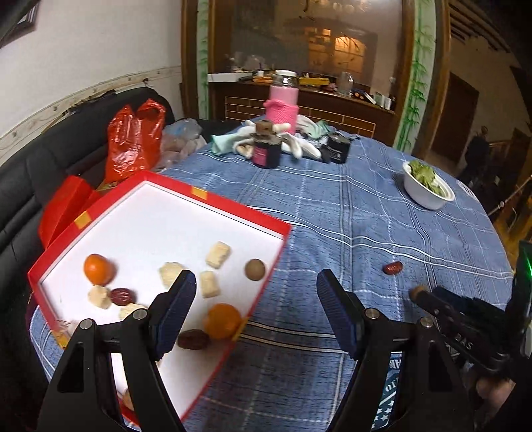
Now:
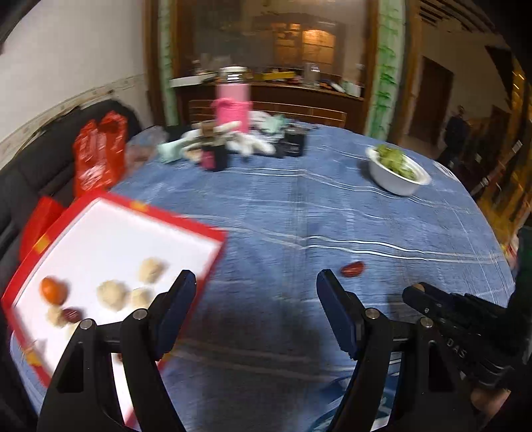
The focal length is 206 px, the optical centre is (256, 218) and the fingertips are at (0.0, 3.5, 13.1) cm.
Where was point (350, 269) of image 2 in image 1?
[391, 268]
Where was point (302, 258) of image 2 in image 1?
[351, 254]
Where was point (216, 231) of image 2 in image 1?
[281, 223]
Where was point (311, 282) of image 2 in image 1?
[361, 275]
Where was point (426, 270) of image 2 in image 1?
[447, 276]
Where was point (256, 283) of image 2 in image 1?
[315, 273]
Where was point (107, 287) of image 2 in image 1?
[168, 269]
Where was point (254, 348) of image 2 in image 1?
[315, 330]
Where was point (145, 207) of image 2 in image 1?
[205, 194]
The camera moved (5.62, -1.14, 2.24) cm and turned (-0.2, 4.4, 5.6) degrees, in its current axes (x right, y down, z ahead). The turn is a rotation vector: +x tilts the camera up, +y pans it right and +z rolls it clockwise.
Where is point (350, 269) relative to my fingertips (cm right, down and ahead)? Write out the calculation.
In image 1: (391, 268)
Lens distortion: too large to triangulate
Depth by eye ≈ 20.7 cm
Right of the camera ≈ 10.5 cm
Down from the camera ≈ 5.8 cm
Offset = (right, down, depth) - fingertips = (10.5, 5.8, 20.7) - (0.0, 3.5, 13.1) = (10.5, 2.3, 7.6) cm
Between the fingers? no
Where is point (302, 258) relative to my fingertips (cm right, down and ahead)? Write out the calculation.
In image 1: (351, 254)
Lens distortion: too large to triangulate
Depth by eye ≈ 23.0 cm
Right of the camera ≈ 5.3 cm
Down from the camera ≈ 4.6 cm
Offset = (right, down, depth) - fingertips = (5.3, 4.6, 23.0) - (0.0, 3.5, 13.1) = (5.3, 1.1, 9.9) cm
Between the fingers? no
